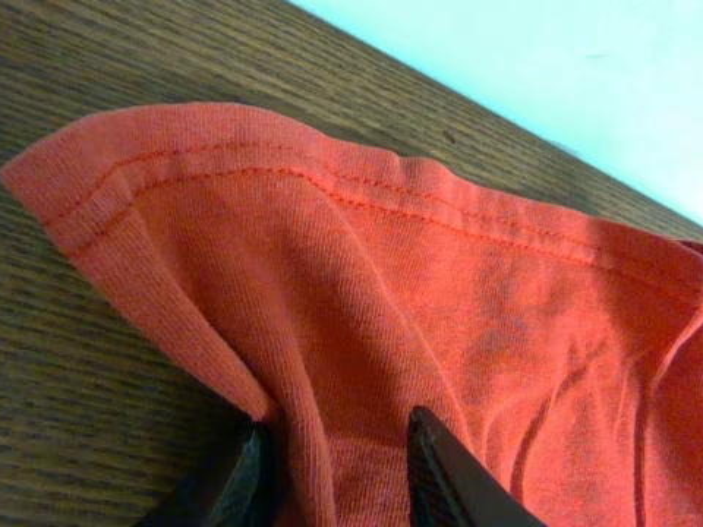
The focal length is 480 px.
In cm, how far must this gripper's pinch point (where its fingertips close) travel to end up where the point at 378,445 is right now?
1.2

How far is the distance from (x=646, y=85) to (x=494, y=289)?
0.068 metres

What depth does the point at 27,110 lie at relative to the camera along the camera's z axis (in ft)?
0.296

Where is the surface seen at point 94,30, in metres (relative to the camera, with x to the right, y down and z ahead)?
(-0.054, -0.049, 0.098)

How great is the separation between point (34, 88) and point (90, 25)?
1.8cm

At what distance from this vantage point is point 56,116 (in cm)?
9.3

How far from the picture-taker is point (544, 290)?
138 millimetres

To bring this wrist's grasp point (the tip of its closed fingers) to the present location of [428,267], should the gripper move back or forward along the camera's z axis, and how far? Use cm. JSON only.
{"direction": "forward", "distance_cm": 2.6}

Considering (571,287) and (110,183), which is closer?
(110,183)

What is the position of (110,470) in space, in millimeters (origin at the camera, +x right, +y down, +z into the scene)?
(-45, 39, 87)

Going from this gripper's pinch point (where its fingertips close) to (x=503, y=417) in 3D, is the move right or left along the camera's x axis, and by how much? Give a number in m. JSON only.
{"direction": "right", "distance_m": 0.042}

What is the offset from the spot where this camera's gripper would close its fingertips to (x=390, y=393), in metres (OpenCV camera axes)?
(0.011, -0.006, 0.007)

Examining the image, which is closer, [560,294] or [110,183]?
[110,183]

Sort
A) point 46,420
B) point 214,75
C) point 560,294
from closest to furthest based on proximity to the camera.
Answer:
point 46,420 → point 214,75 → point 560,294

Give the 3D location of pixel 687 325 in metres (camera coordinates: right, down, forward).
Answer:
(0.102, 0.019, 0.145)

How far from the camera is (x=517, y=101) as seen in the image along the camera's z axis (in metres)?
0.145

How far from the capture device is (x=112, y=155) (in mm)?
87

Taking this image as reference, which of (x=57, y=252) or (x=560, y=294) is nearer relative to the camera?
(x=57, y=252)

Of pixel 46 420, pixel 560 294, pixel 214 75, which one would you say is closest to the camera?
pixel 46 420

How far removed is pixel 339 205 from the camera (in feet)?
0.364

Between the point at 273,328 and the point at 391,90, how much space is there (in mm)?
75

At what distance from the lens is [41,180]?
8.1 cm

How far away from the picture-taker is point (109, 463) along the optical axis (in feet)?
0.287

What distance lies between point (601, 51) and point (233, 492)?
129mm

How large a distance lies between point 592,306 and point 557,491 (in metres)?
0.054

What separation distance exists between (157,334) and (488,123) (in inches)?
4.38

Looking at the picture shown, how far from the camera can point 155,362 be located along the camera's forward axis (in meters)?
0.092
